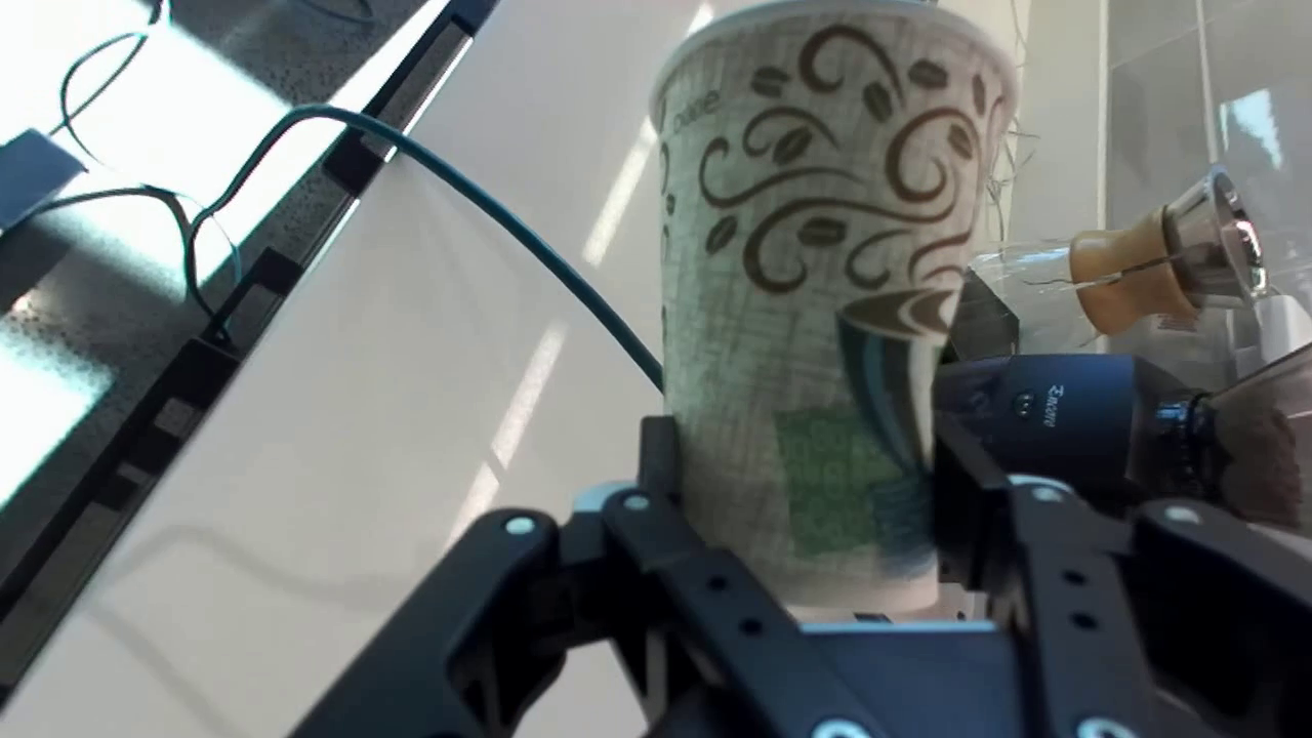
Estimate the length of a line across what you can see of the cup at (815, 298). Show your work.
Real size ≈ 5.6 cm
Endpoints: (662, 273), (950, 320)
Size in the image = √((950 - 662)² + (320 - 273)²) = 292 px
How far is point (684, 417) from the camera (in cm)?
15.1
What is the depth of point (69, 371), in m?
0.981
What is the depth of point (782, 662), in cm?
8.0
